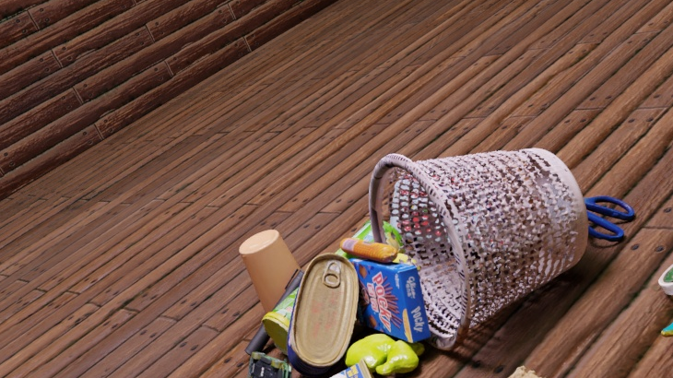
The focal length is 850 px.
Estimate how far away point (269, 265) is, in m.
1.116
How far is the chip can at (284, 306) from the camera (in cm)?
111.1
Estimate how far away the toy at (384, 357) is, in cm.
97.7
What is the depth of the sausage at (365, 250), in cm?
102.8
